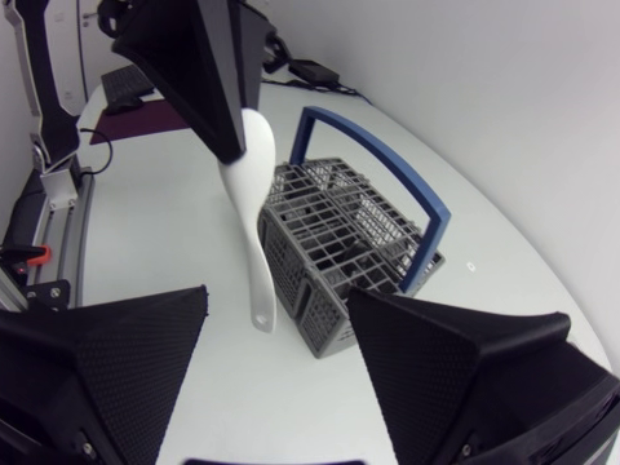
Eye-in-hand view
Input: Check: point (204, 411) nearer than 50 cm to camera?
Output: yes
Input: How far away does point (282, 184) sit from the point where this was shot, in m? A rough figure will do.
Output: 0.36 m
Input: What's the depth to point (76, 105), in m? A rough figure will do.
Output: 1.94 m
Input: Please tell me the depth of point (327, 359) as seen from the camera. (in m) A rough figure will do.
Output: 0.33 m
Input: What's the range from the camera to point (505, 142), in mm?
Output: 594 mm
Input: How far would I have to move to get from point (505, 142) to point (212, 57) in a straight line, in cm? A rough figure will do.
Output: 75 cm
